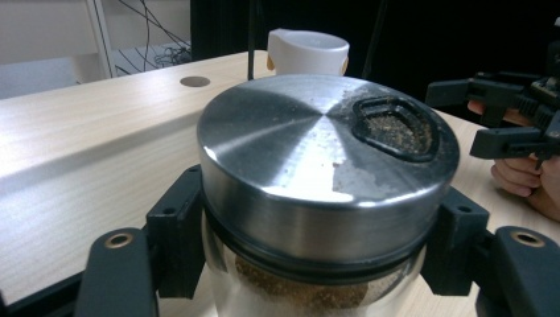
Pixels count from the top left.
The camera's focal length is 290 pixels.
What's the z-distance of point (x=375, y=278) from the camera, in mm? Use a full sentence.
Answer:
The camera sees point (x=375, y=278) at a depth of 67 mm.
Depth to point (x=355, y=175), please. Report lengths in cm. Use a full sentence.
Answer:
The camera sees point (x=355, y=175) at a depth of 6.2 cm.
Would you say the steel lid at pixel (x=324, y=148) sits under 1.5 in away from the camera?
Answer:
nope
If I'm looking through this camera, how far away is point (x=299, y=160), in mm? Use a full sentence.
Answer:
Point (x=299, y=160) has a depth from the camera of 65 mm.
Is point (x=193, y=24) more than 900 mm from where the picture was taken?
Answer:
yep
